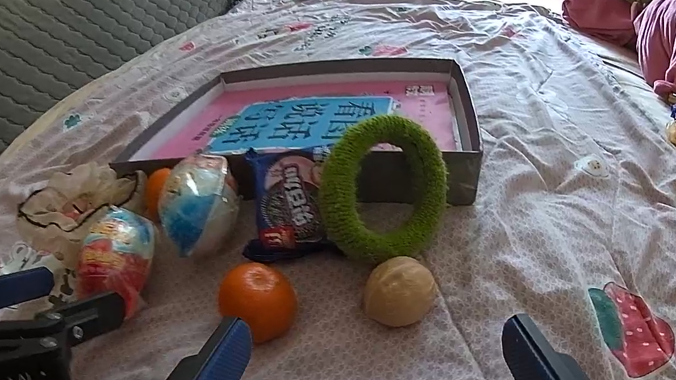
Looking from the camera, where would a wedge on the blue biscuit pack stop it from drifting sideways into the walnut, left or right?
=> right
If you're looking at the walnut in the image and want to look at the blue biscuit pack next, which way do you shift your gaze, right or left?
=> left
